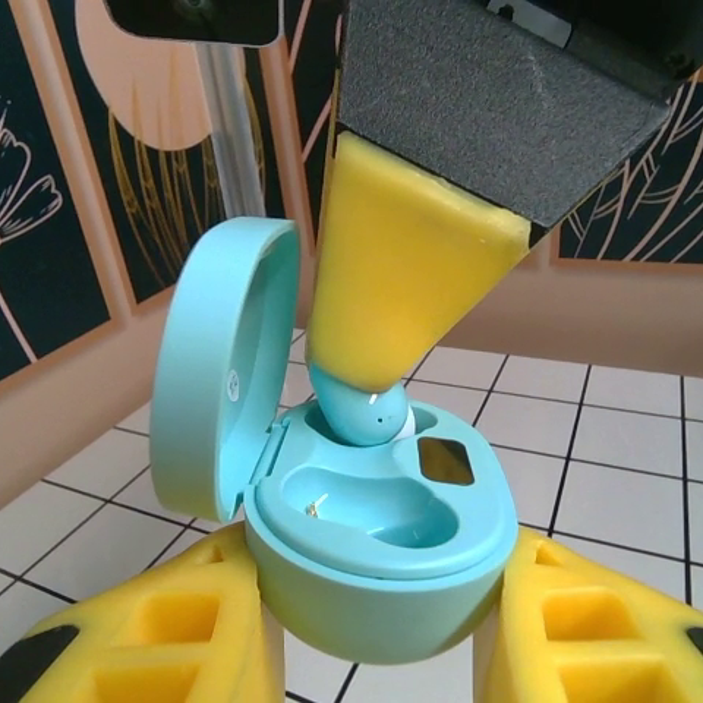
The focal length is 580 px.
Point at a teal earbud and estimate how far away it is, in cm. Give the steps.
Location: (363, 415)
Edges: (317, 399), (405, 420)
Apparent span = sqrt((405 - 317)^2 + (420 - 399)^2) = 90 px
True span: about 1.6 cm
Distance = focal length * true span / apparent span = 580 * 1.6 / 90 = 10.3 cm
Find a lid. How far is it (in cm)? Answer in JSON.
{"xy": [213, 366], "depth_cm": 6.2}
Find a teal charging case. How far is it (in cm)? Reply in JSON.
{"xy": [381, 549], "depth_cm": 7.0}
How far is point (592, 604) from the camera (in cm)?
6.9
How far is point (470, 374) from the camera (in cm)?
71.2
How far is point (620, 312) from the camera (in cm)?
72.9
